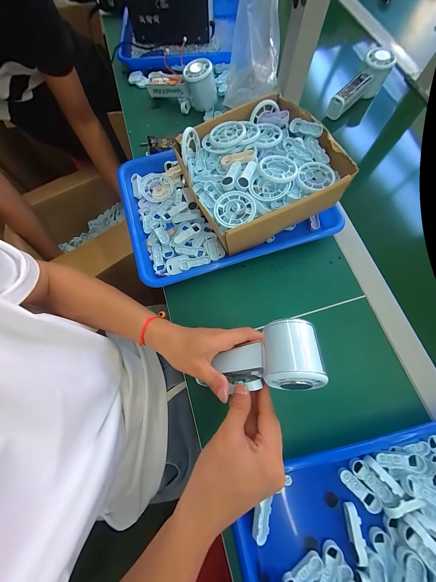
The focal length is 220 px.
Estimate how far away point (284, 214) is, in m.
0.301
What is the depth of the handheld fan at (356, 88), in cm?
44.4
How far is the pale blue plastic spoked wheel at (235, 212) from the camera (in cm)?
30.6
